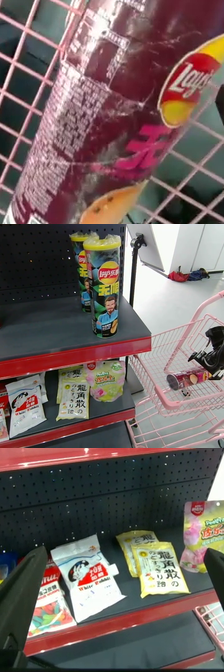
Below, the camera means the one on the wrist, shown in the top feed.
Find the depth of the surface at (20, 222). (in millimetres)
About 159 mm from the camera.
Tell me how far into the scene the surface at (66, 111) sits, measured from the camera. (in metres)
I'd estimate 0.132 m.
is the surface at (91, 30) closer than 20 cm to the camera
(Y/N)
Y
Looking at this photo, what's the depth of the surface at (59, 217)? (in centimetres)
Roughly 14.7 cm from the viewpoint.
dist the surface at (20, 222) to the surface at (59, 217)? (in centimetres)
Somewhere around 2.8 cm.
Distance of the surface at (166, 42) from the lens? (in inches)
It's 4.4 in away.
